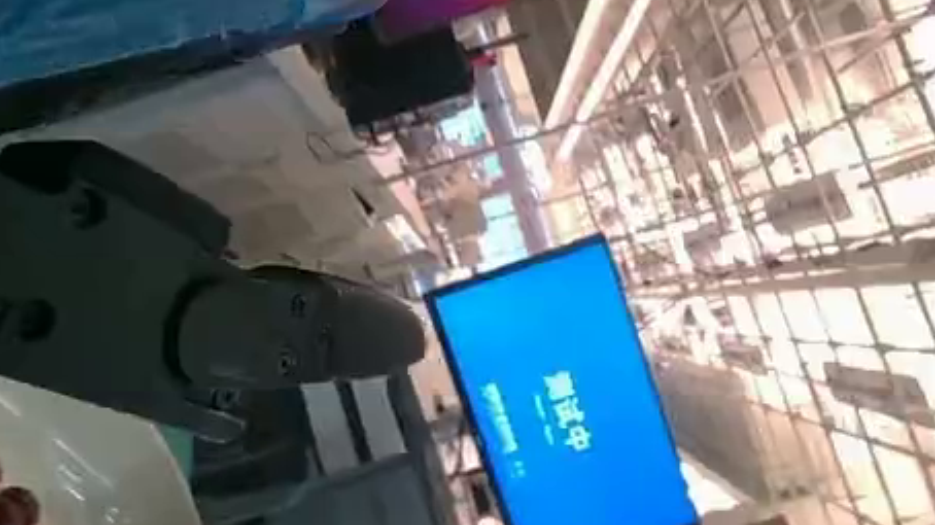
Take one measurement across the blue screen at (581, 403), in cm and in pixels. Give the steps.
Real span ≈ 32.6 cm
Edge pixels: (476, 438), (654, 379)
Span in pixels = √((654 − 476)² + (438 − 379)²) = 188 px
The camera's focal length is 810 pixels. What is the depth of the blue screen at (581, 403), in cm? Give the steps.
Distance = focal length × real span ÷ span in pixels = 810 × 32.6 ÷ 188 = 140.5 cm
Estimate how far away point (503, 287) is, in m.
1.43
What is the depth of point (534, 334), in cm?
142.2
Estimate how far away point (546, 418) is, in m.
1.41
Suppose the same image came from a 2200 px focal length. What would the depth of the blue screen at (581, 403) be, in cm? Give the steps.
Distance = focal length × real span ÷ span in pixels = 2200 × 32.6 ÷ 188 = 381.5 cm
